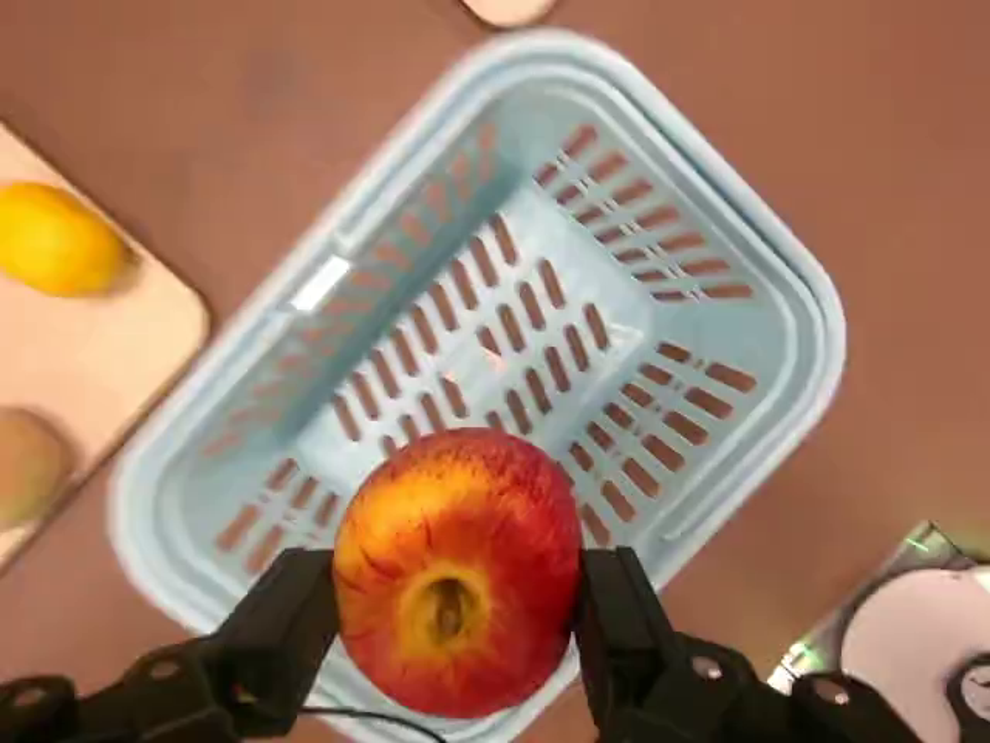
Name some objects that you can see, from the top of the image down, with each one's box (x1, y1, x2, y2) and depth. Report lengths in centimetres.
light blue plastic basket: [111, 31, 845, 632]; 43.7 cm
wooden cutting board: [0, 122, 207, 568]; 42.1 cm
yellow lemon: [0, 183, 128, 296]; 35.4 cm
brown kiwi: [0, 409, 71, 531]; 39.1 cm
white round device: [842, 568, 990, 743]; 51.1 cm

